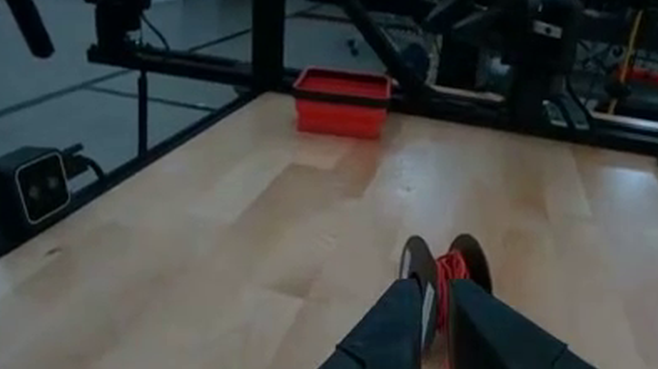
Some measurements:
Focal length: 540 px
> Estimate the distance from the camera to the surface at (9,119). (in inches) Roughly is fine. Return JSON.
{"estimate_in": 106}
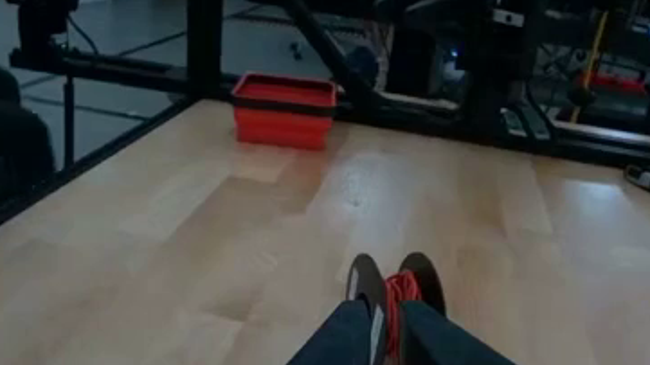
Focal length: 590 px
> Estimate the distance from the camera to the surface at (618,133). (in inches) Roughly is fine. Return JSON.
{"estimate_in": 31}
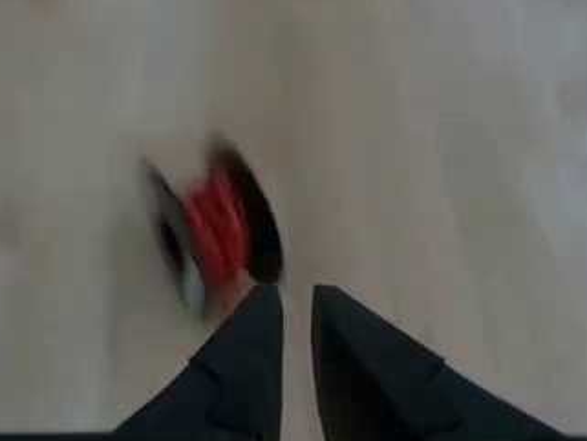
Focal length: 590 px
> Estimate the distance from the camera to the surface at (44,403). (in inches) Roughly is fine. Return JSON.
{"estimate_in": 9}
